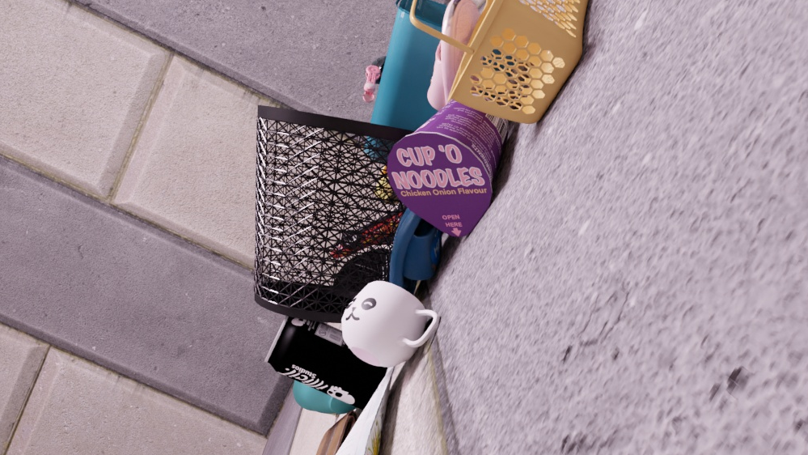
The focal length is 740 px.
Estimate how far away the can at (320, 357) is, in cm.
93.8
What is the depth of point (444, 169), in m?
0.784
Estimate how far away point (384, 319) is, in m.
0.767
